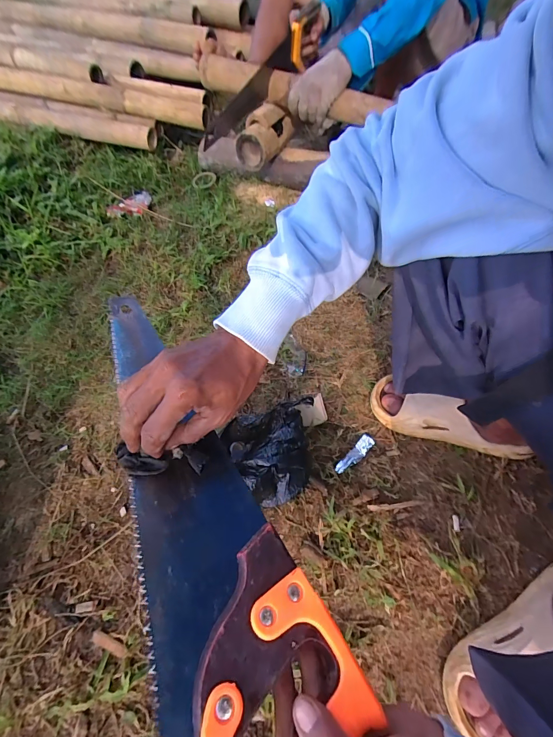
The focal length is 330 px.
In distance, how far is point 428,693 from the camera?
1.300ft

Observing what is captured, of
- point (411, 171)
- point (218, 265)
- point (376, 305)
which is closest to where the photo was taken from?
point (411, 171)

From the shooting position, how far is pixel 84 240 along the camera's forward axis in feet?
2.676

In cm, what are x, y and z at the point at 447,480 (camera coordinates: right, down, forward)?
(27.1, 17.8, 51.8)

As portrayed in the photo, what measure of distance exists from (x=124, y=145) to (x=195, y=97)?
263 millimetres

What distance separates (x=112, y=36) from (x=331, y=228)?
1.566m

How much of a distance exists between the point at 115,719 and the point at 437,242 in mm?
612

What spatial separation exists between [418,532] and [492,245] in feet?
1.364

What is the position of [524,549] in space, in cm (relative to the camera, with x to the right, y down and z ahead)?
(34.9, 25.5, 46.0)

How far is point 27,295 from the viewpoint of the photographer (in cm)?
73.1

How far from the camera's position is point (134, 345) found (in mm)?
399

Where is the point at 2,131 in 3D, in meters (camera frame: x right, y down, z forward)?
(-0.808, -0.700, 0.962)

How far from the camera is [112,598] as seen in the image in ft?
1.482

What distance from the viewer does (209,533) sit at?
0.277 metres

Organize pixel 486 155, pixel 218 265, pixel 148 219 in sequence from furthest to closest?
pixel 148 219 → pixel 218 265 → pixel 486 155

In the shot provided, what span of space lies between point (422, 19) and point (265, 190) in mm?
478

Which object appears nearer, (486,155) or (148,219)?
(486,155)

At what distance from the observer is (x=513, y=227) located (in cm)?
22.8

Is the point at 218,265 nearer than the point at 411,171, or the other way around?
the point at 411,171

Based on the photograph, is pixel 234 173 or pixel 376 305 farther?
pixel 234 173

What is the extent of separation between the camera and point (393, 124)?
0.851 feet

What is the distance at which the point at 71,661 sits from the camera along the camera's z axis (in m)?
0.410

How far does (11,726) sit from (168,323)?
0.596m
